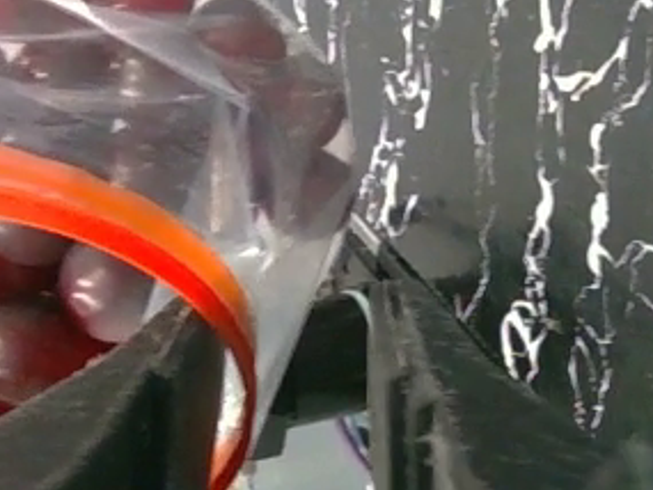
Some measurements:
Prompt: camera to the spot at pixel (x=512, y=413) longer than camera to the spot at pixel (x=379, y=202)?
Response: no

Prompt: From the spot at pixel (x=379, y=202), how far is the spot at pixel (x=399, y=314)? No need to be exact. Spell it out.
Response: thirty-nine centimetres

Prompt: I need to know which of the spot at pixel (x=399, y=314) and the spot at pixel (x=557, y=195) is farther from the camera.
Response: the spot at pixel (x=557, y=195)

Prompt: What's the depth of the spot at pixel (x=5, y=429) in this frame? No need to be exact. Spell it out.
Response: nine centimetres

Prompt: For my depth test, please say which of the spot at pixel (x=525, y=111) and the spot at pixel (x=117, y=465) is the farther object.
Response: the spot at pixel (x=525, y=111)

